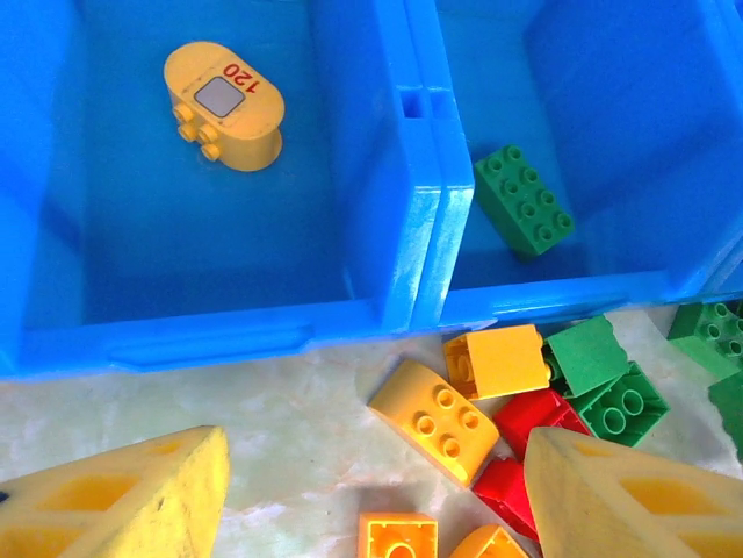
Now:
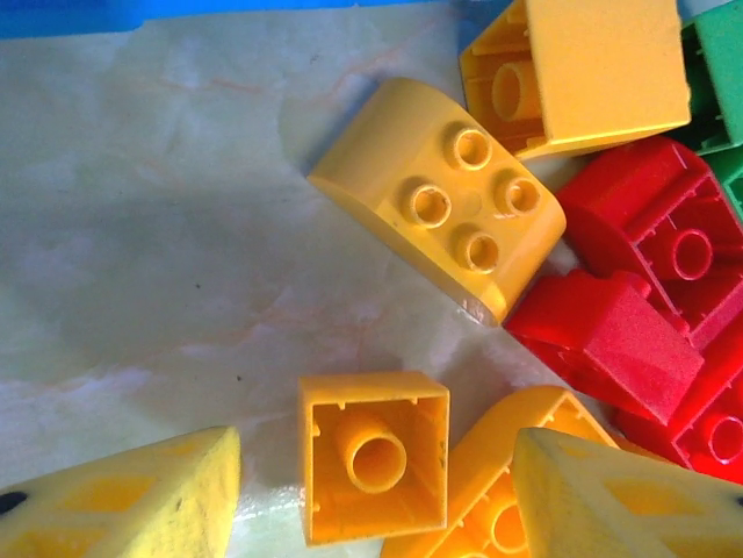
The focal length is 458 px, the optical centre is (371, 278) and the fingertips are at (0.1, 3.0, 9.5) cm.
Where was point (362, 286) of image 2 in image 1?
[393, 464]
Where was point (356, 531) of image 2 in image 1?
out of view
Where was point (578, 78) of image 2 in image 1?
[491, 367]
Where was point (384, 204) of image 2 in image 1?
[405, 424]
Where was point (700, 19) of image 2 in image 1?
[549, 339]
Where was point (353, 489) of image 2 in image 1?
out of view
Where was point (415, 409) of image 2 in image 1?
[420, 531]
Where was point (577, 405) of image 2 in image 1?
[506, 534]
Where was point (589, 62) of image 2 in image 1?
[496, 360]
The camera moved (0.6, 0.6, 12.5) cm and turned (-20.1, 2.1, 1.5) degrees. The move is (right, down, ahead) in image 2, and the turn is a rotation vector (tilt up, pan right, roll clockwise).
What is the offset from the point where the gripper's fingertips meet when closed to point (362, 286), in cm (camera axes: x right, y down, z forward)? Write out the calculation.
Match in image 1: (393, 464)
Lens distortion: small
Corrected for the turn = (393, 464) rotated by (20.1, -2.1, -1.5) degrees = (378, 294)
Disparity in x = 378 − 362 = 16 px
Pixels from centre = 378 − 371 = 7 px
Depth = (focal length × move right − pixels from centre × move ahead) ÷ disparity = (458 × 0.6 − 7 × 12.5) ÷ 16 = (274.8 − 87.5) ÷ 16 = 187.3 ÷ 16 = 11.7 cm
Right of the camera = (x − centre x) × depth ÷ focal length = (362 − 371) × 11.7 ÷ 458 = -0.2 cm
Down from the camera = (y − centre y) × depth ÷ focal length = (286 − 278) × 11.7 ÷ 458 = 0.2 cm
From the fingertips = (right, down, depth) − fingertips = (-0.2, 0.2, 11.7) − (0.1, 3.0, 9.5) = (-0.3, -2.8, 2.2) cm
Would closing now pinch that exact spot? no
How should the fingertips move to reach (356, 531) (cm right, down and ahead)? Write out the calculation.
Match in image 1: out of view, so can't triangulate
Depth ≈ 9.7 cm
Right of the camera = (x − centre x) × depth ÷ focal length = (356 − 371) × 9.7 ÷ 458 = -0.3 cm
Down from the camera = (y − centre y) × depth ÷ focal length = (531 − 278) × 9.7 ÷ 458 = 5.4 cm
From the fingertips = (right, down, depth) − fingertips = (-0.3, 5.4, 9.7) − (0.1, 3.0, 9.5) = (-0.4, 2.4, 0.2) cm
Would closing now pinch that exact spot? no
